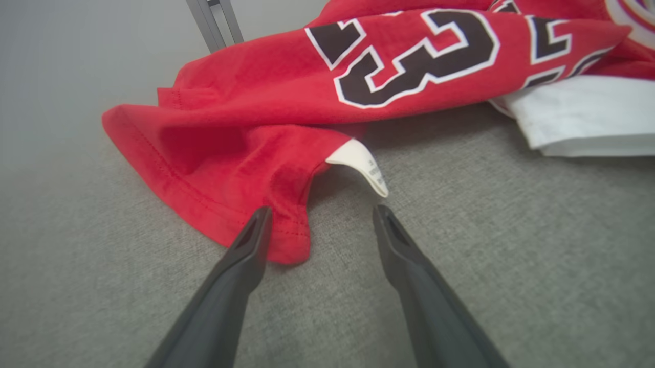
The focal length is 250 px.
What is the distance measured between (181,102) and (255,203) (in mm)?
146

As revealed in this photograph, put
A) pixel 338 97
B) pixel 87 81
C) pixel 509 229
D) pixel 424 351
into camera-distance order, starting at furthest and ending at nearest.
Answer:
pixel 87 81 > pixel 338 97 > pixel 509 229 > pixel 424 351

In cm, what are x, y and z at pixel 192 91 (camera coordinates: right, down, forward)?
(-11.1, -8.6, 20.4)

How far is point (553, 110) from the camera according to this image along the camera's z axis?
108 millimetres

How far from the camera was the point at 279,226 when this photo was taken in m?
0.10

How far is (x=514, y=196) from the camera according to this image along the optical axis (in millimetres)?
109

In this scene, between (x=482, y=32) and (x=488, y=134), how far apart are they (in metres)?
0.05

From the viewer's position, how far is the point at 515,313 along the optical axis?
8.4cm

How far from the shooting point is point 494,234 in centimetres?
10.0

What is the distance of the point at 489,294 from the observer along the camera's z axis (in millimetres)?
88

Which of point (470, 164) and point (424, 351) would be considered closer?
point (424, 351)

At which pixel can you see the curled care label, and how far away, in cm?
[361, 163], 10.0 cm

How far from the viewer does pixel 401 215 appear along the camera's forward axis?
0.11 meters

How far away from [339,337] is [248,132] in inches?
3.86

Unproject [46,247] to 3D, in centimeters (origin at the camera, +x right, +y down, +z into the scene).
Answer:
(-16.5, 3.1, 13.8)

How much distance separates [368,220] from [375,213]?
0.01 meters

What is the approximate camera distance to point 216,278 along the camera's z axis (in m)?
0.07

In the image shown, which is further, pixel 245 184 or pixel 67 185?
pixel 67 185

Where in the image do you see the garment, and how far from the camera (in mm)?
(245, 101), 123 mm
